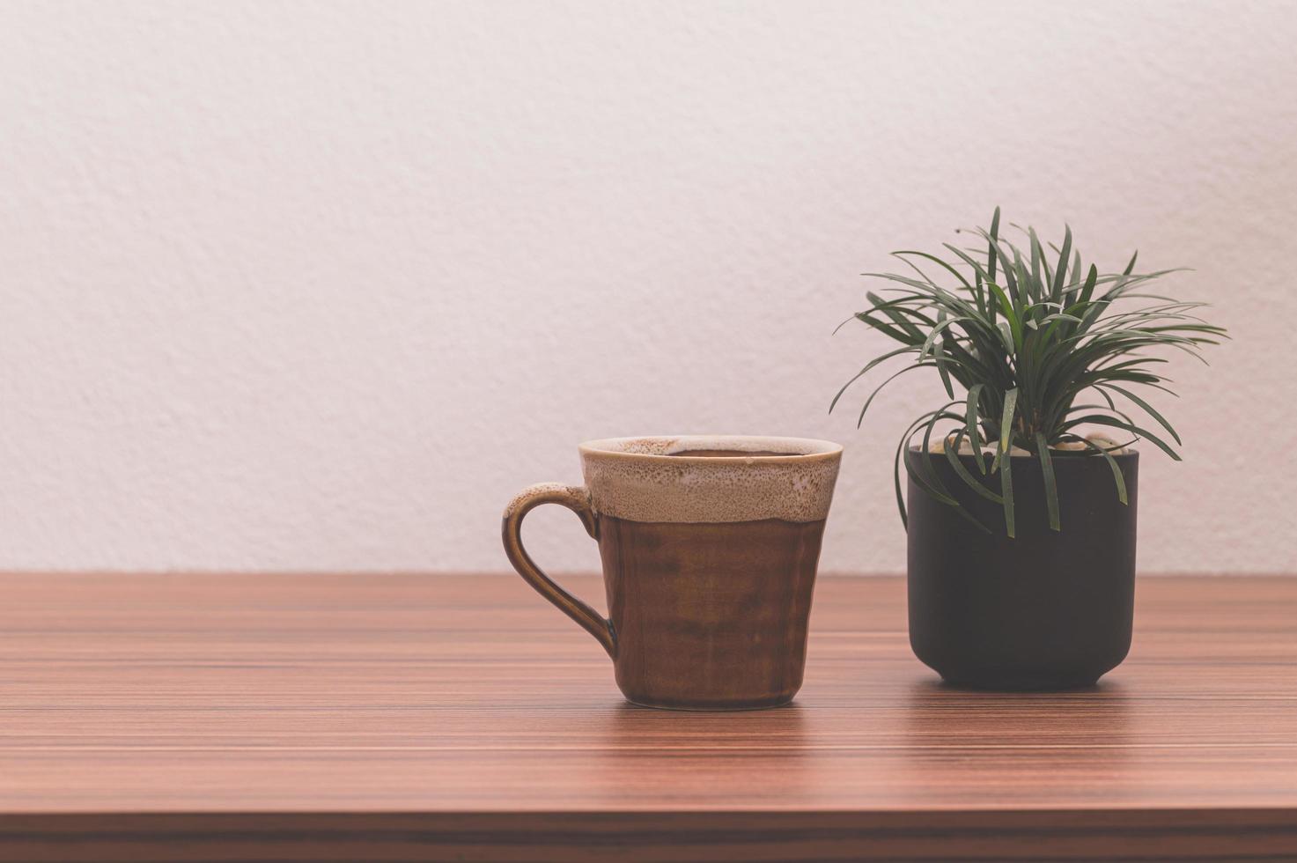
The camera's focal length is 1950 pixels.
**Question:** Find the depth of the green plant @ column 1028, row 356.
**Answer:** approx. 68.5 cm

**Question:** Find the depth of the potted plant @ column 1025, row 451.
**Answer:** approx. 69.2 cm

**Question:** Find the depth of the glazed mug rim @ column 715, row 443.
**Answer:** approx. 70.6 cm

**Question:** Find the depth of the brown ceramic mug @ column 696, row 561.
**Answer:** approx. 65.4 cm

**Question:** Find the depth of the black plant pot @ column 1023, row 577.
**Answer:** approx. 68.6 cm

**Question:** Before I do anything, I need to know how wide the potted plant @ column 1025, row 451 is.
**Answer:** approx. 12.4 cm

